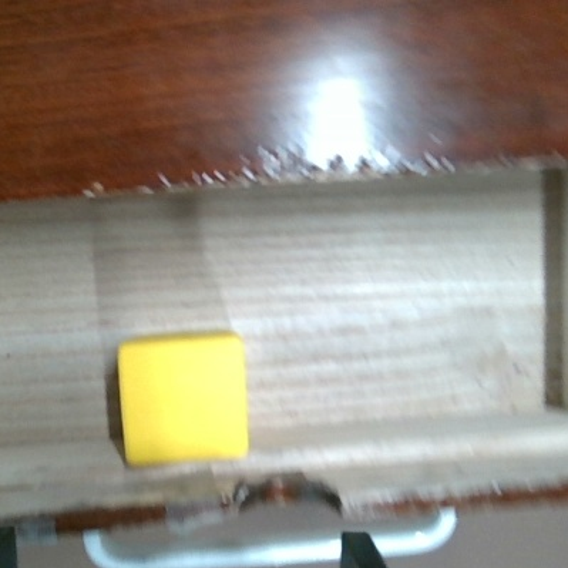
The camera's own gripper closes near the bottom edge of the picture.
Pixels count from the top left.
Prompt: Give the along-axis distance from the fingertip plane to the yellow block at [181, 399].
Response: Roughly 58mm.

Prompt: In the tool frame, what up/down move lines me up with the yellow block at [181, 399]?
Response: It's 32mm up in the gripper's frame.

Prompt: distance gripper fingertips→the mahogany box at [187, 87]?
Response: Close to 141mm.

